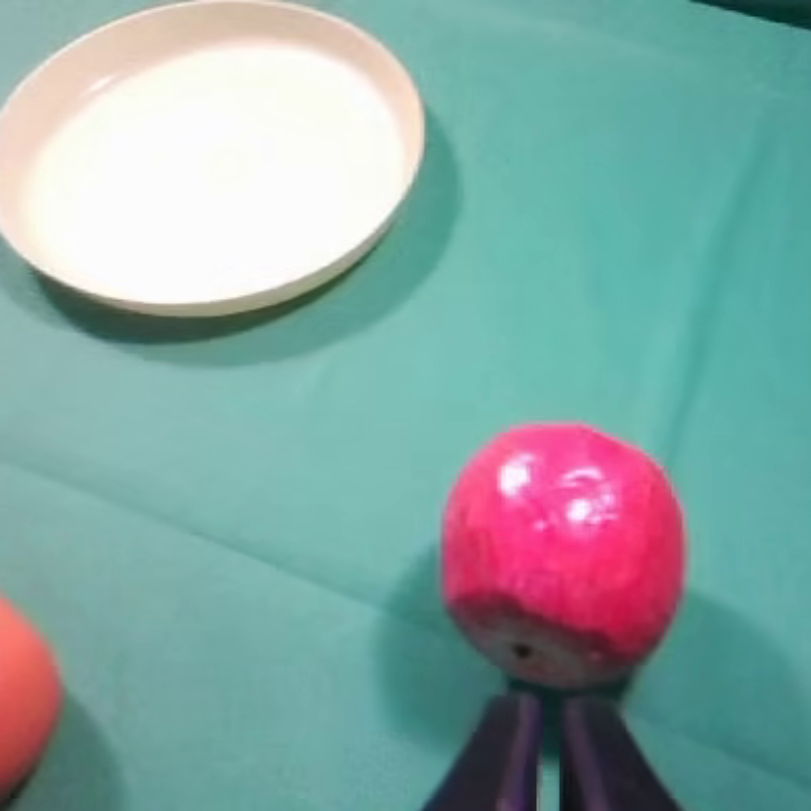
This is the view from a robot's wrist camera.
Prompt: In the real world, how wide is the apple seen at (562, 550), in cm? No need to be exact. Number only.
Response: 7

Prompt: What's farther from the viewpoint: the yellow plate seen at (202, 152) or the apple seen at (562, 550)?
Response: yellow plate

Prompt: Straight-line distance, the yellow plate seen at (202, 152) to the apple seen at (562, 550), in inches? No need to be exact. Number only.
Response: 11

